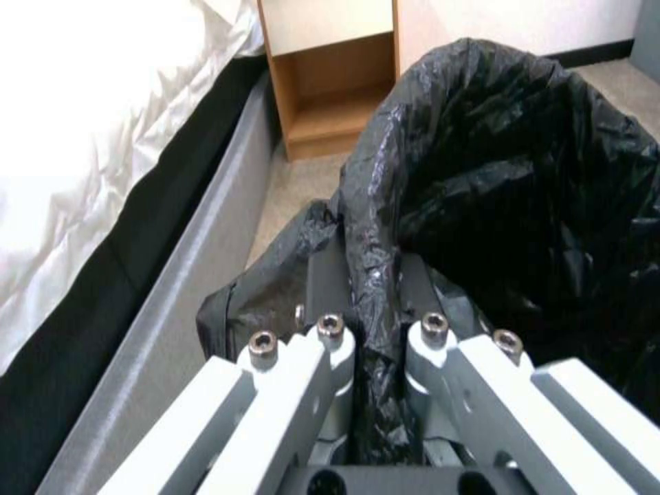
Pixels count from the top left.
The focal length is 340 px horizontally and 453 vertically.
Pixel <384, 284> sits 0.102 m from the camera.
From the camera's viewpoint, the farther of pixel <422, 362> and pixel <421, 229> is pixel <421, 229>.
The 3D distance between pixel <54, 163> and pixel <422, 362> comes to 0.431 m.
The crinkly black bag near <523, 172> has a depth from the camera of 0.176 m.
The crinkly black bag near <523, 172> and pixel <581, 45> sit about 1.436 m from each other.
The distance separating pixel <384, 284> and pixel <538, 155> is roughly 0.125 m.
In this image, pixel <54, 163> is behind pixel <538, 155> by roughly 0.187 m.
